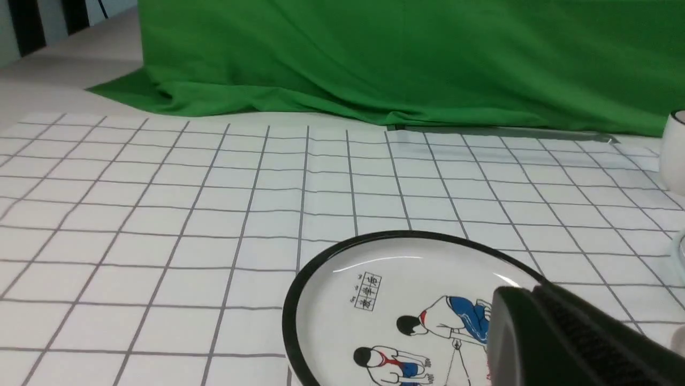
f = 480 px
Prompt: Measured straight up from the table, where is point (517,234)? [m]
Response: 0.000

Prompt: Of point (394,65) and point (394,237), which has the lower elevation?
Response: point (394,237)

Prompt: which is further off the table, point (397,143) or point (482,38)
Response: point (482,38)

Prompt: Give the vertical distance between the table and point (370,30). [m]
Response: 0.105

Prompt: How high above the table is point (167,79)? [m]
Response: 0.028

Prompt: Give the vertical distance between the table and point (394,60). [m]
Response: 0.073

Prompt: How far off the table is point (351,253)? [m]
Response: 0.017

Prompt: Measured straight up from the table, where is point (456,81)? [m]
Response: 0.053

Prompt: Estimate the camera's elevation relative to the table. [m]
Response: 0.232

